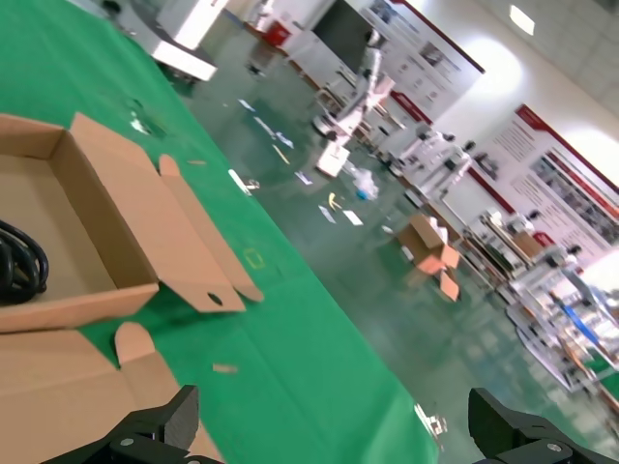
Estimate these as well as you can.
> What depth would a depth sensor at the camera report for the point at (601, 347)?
4.93 m.
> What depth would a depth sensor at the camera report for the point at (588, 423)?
4.41 m.
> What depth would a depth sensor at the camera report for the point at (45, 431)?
0.28 m.
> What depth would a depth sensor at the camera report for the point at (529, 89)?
5.95 m.
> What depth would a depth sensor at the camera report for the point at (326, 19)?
6.82 m.
